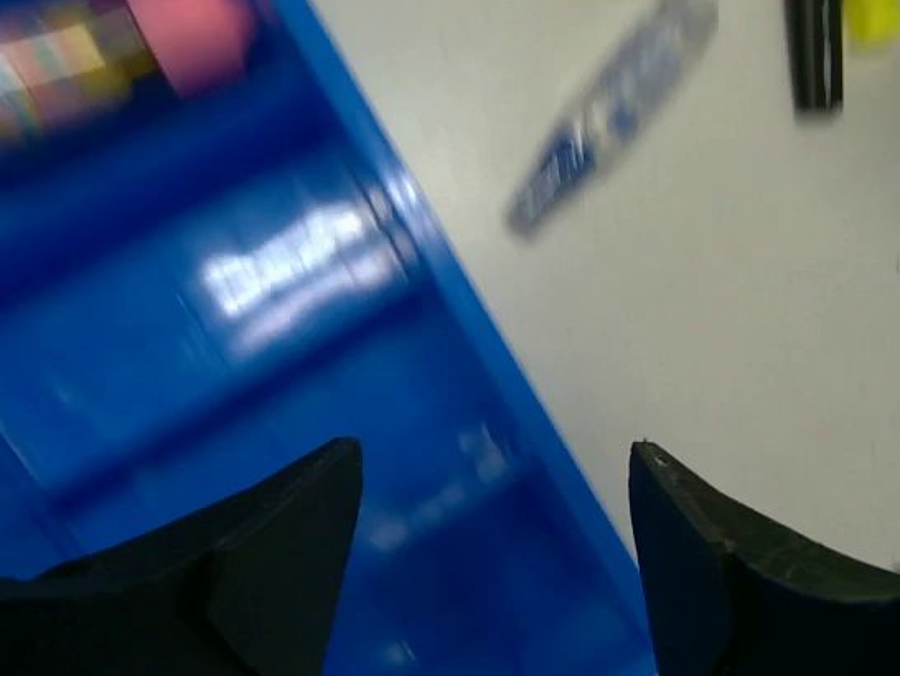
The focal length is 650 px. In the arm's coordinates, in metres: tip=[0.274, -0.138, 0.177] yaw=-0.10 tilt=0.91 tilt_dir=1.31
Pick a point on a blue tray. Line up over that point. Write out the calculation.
Blue tray: pixel (236, 292)
Where the gripper would land: (439, 420)
Offset right in the picture ≈ -0.090 m
Offset up in the picture ≈ 0.057 m
Picture right, in the arm's axes = (cos(yaw), sin(yaw)) = (cos(-0.10), sin(-0.10)) = (0.995, -0.100)
Picture up, in the arm's axes = (-sin(yaw), cos(yaw)) = (0.100, 0.995)
Move = offset right × picture right + offset up × picture up = -0.090 × (0.995, -0.100) + 0.057 × (0.100, 0.995) = (-0.084, 0.066) m
Target = tip + move = (0.274, -0.138) + (-0.084, 0.066) = (0.190, -0.072) m
Distance to move = √((-0.084)² + 0.066²) = 0.107 m
Lined up before the move (within 0.02 m)? 0.107 ≥ 0.02, so no
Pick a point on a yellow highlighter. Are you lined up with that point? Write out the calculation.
Yellow highlighter: pixel (874, 12)
Where the gripper would land: (439, 420)
Offset right in the picture ≈ 0.222 m
Offset up in the picture ≈ 0.209 m
Picture right, in the arm's axes = (cos(yaw), sin(yaw)) = (cos(-0.10), sin(-0.10)) = (0.995, -0.100)
Picture up, in the arm's axes = (-sin(yaw), cos(yaw)) = (0.100, 0.995)
Move = offset right × picture right + offset up × picture up = 0.222 × (0.995, -0.100) + 0.209 × (0.100, 0.995) = (0.242, 0.186) m
Target = tip + move = (0.274, -0.138) + (0.242, 0.186) = (0.516, 0.048) m
Distance to move = √(0.242² + 0.186²) = 0.305 m
Lined up (within 0.02 m)? 0.305 ≥ 0.02, so no
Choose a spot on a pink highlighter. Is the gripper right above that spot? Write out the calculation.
Pink highlighter: pixel (75, 53)
Where the gripper would land: (439, 420)
Offset right in the picture ≈ -0.139 m
Offset up in the picture ≈ 0.140 m
Picture right, in the arm's axes = (cos(yaw), sin(yaw)) = (cos(-0.10), sin(-0.10)) = (0.995, -0.100)
Picture up, in the arm's axes = (-sin(yaw), cos(yaw)) = (0.100, 0.995)
Move = offset right × picture right + offset up × picture up = -0.139 × (0.995, -0.100) + 0.140 × (0.100, 0.995) = (-0.124, 0.153) m
Target = tip + move = (0.274, -0.138) + (-0.124, 0.153) = (0.150, 0.015) m
Distance to move = √((-0.124)² + 0.153²) = 0.197 m
Lined up (within 0.02 m)? 0.197 ≥ 0.02, so no
